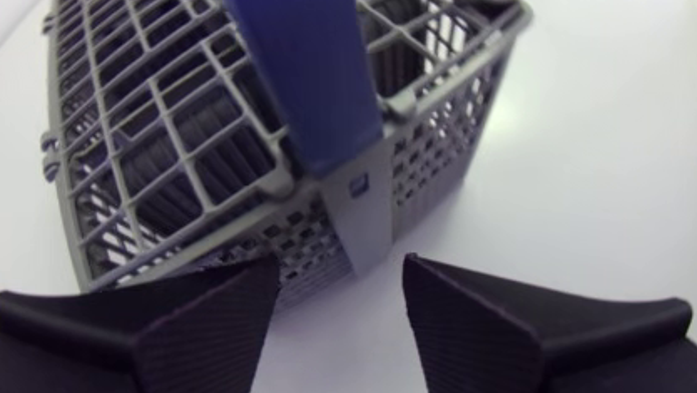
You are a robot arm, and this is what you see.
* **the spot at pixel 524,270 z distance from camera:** 18.1 cm.
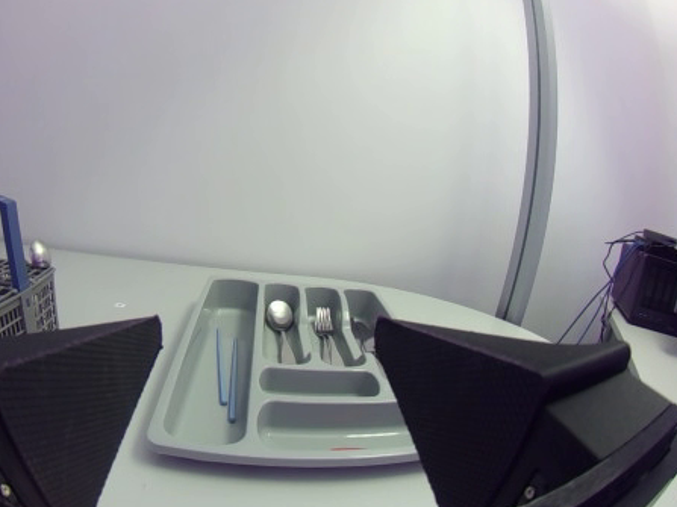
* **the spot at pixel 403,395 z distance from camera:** 8.6 cm.
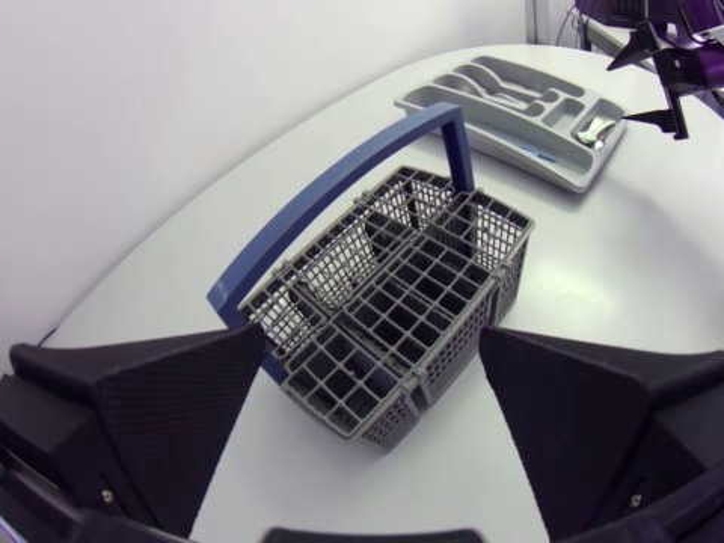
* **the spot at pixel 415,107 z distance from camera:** 51.4 cm.
